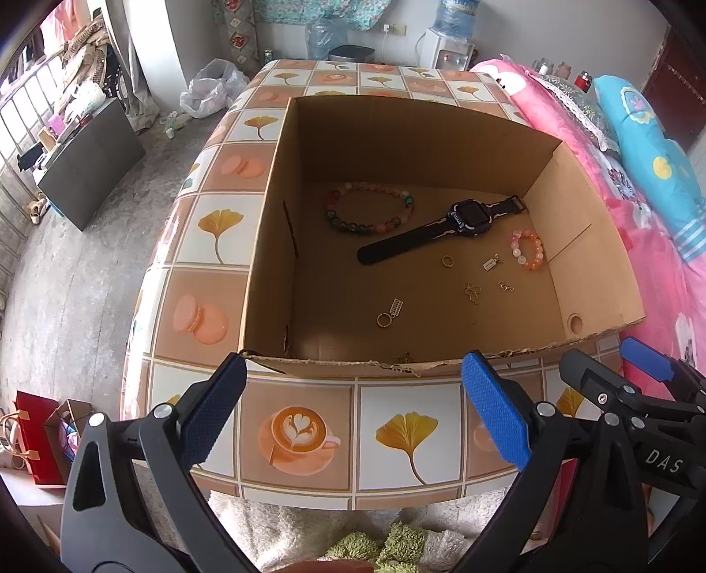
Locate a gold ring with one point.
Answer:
(447, 260)

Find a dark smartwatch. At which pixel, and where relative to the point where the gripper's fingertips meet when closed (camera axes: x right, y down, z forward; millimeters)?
[445, 226], offset (97, -92, 143)

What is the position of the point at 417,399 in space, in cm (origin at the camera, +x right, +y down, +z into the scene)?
(5.3, 10.1, 21.0)

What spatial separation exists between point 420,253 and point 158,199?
1141mm

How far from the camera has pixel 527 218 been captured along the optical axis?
301mm

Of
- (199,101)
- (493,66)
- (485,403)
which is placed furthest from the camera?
(199,101)

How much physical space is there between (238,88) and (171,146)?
49.0 cm

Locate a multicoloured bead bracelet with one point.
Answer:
(370,208)

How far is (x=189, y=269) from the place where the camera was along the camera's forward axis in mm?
242

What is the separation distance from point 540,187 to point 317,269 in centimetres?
29.5

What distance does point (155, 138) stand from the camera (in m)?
1.08

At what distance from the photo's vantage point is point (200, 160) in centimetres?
31.4

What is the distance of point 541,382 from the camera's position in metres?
0.21

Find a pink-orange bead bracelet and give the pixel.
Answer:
(527,251)

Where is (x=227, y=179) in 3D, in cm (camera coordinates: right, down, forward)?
(-15.9, -12.7, 29.6)

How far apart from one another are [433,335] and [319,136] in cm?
22.0

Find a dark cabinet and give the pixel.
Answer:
(88, 172)

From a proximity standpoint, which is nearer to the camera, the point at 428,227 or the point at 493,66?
the point at 428,227

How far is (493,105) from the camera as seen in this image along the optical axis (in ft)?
1.37

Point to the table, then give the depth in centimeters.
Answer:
(406, 435), 19.6 centimeters

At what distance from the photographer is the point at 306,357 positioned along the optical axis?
0.22 meters

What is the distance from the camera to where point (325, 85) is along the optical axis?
424 mm

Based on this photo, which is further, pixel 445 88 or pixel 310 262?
pixel 445 88
